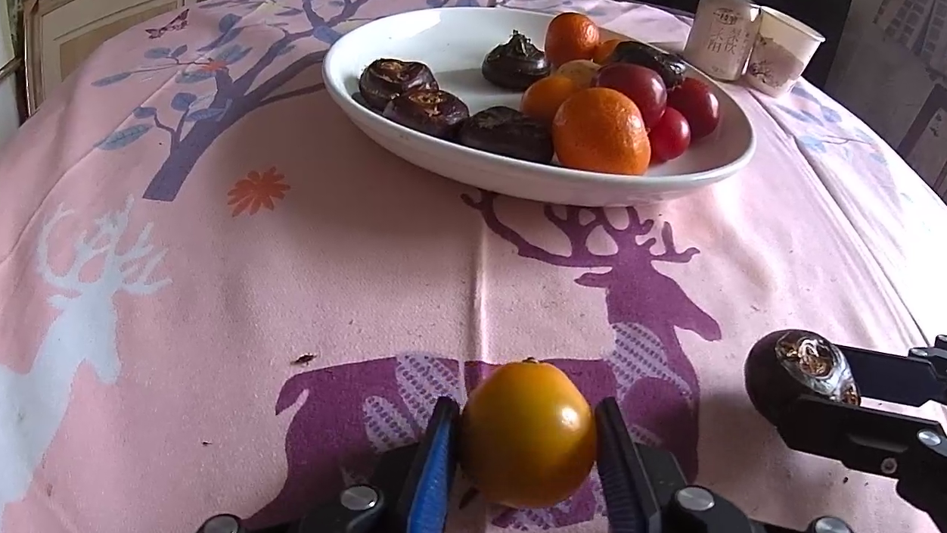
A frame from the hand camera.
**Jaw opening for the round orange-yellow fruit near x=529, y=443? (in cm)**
3.3 centimeters

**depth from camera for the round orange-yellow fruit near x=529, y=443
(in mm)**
103 millimeters

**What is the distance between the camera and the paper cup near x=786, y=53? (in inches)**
14.2 inches

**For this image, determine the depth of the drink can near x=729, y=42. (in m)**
0.369 meters

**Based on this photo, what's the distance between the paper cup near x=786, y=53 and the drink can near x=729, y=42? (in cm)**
6.1 centimeters

